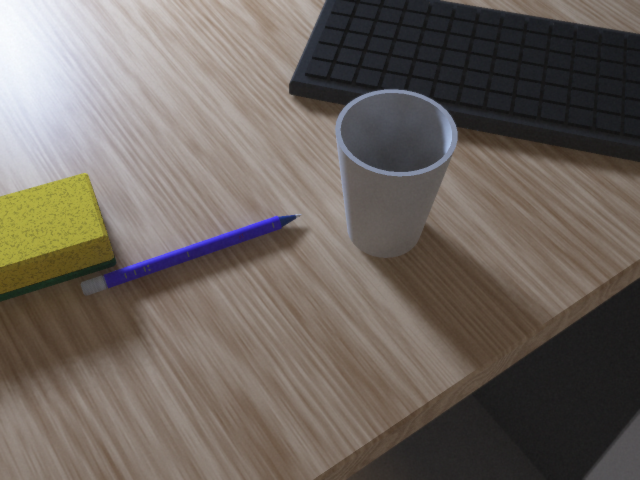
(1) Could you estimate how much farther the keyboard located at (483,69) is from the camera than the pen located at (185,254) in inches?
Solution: 3.7 inches farther.
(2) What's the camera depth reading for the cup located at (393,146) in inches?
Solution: It's 18.3 inches away.
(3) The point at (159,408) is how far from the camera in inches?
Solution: Maybe 16.2 inches.
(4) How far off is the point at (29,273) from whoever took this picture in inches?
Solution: Its depth is about 17.3 inches.
